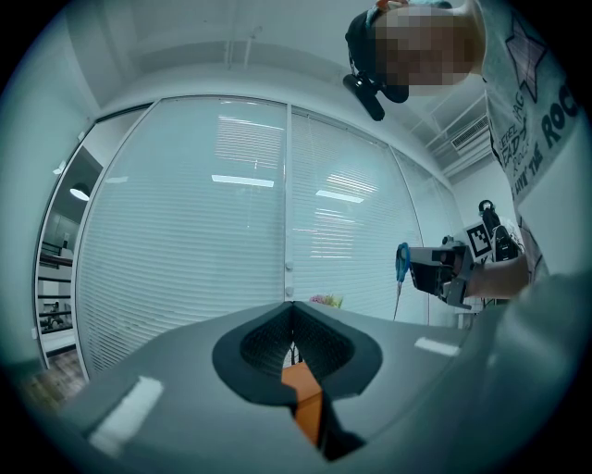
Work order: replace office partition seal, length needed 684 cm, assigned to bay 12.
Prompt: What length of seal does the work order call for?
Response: 684 cm

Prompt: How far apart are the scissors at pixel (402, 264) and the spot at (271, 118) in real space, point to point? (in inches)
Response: I get 43.9 inches.

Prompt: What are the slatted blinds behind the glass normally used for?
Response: Blocking light and giving privacy

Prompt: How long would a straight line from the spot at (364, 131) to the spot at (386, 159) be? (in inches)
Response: About 13.7 inches, straight-line.

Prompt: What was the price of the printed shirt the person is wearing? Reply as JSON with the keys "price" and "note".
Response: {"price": null, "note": "The photo does not show what the shirt cost."}

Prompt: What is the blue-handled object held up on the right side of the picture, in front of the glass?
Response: A pair of scissors

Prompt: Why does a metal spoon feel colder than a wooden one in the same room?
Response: Metal conducts heat away from your hand faster than wood does.

